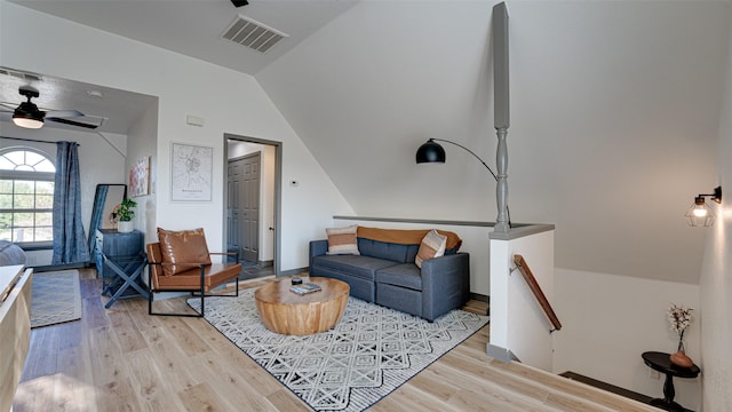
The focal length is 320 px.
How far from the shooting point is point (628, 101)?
2473 mm

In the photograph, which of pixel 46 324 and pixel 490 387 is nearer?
pixel 490 387

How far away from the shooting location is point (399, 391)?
2094 mm

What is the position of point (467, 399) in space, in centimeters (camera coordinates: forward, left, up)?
(202, -64, -123)

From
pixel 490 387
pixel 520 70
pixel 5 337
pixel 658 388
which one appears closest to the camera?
pixel 5 337

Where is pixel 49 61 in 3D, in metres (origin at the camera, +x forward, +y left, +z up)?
(3.26, 3.25, 1.49)

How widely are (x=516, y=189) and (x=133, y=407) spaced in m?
3.84

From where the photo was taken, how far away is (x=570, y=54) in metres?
2.47

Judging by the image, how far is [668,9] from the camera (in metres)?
2.02

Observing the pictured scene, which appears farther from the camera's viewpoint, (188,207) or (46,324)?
(188,207)

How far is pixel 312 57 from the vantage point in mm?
3857

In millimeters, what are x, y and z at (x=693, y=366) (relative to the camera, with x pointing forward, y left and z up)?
(3039, -3135, -1537)

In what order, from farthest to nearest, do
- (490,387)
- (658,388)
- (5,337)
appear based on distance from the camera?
1. (658,388)
2. (490,387)
3. (5,337)

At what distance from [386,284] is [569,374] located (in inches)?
100.0

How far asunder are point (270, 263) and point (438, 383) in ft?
14.5

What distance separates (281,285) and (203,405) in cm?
152

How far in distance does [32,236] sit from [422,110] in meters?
7.03

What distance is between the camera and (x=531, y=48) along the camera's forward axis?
2.60 m

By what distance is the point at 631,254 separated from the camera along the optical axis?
3318mm

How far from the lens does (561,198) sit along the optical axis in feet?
11.1

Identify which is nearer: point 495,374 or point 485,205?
point 495,374

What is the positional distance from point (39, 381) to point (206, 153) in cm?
286

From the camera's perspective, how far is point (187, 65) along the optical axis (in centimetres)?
413
